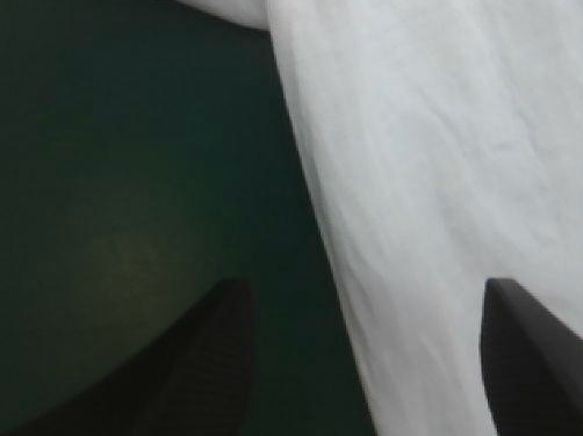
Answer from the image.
Operator: How far away is the white T-shirt at (515, 92) from the hand's fingertips?
Robot: The gap between the jaw tips and the white T-shirt at (515, 92) is about 7.7cm.
